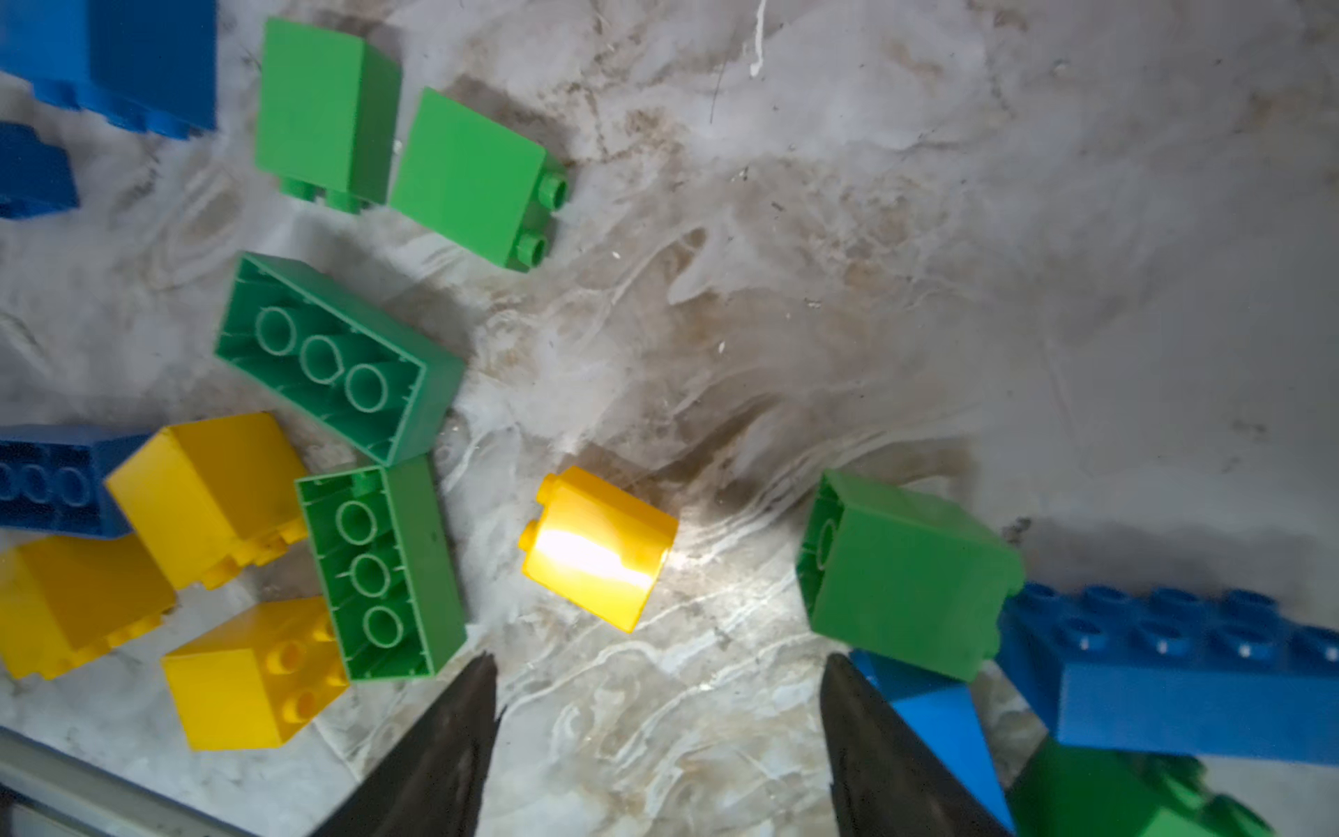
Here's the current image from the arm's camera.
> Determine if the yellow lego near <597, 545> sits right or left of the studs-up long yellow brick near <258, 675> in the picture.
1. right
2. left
1
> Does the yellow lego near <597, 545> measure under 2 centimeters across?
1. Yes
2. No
2
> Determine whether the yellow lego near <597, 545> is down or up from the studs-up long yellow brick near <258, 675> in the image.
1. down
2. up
2
